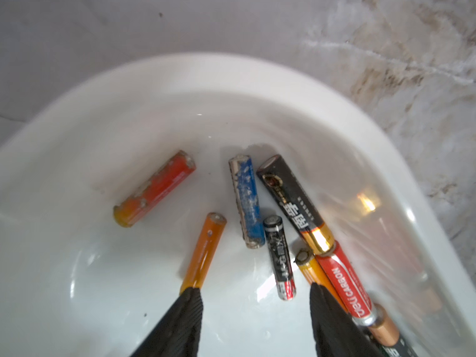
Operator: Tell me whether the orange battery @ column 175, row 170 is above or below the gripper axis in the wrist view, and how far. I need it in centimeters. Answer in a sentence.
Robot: The up/down move of the end effector in its own frame that lines it up with the orange battery @ column 175, row 170 is 4.7 centimeters up.
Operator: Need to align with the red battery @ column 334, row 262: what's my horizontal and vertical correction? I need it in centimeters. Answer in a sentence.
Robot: The planar move that aligns the end effector with the red battery @ column 334, row 262 is 3.9 centimeters right and 0.3 centimeters up.
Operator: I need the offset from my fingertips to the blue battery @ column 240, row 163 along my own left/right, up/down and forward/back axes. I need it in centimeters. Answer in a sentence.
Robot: To bring the fingertips to the blue battery @ column 240, row 163, the gripper must move 0.8 centimeters left, 4.9 centimeters up and 2.8 centimeters forward.
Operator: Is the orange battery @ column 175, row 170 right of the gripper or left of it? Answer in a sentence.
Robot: To reach the orange battery @ column 175, row 170, the hand has to go left.
